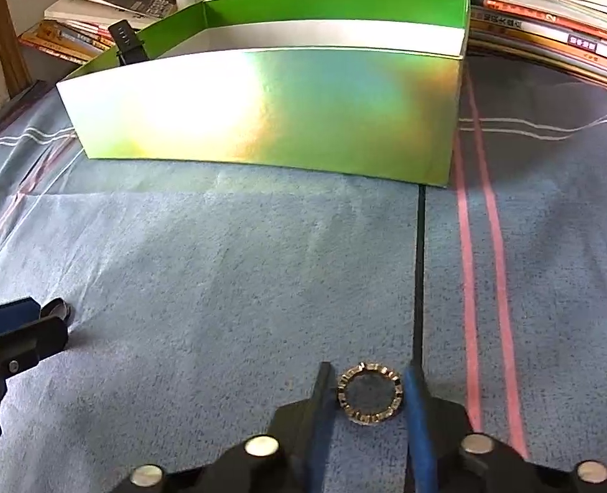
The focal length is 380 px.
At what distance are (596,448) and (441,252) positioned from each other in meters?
0.104

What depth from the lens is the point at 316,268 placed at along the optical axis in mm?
164

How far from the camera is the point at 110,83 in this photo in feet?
0.682

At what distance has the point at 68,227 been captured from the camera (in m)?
0.220

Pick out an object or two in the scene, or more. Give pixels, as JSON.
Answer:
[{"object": "studded ring", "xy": [370, 393]}]

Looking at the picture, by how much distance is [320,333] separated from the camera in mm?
142

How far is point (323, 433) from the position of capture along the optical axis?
8.8 centimetres

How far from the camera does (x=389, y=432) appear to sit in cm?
11.1

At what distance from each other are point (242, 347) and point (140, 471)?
3.09 inches

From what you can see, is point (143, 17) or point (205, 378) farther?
point (143, 17)

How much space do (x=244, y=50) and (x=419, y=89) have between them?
8.5cm

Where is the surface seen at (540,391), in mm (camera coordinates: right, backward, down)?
(82, -108, 51)

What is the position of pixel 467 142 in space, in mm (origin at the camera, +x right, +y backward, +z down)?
(99, -214, -66)

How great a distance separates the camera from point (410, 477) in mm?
99

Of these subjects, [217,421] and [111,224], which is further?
[111,224]

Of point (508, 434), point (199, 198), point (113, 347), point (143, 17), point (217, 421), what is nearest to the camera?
point (508, 434)

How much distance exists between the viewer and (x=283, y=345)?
14.1cm

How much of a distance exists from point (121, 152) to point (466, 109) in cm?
25.0
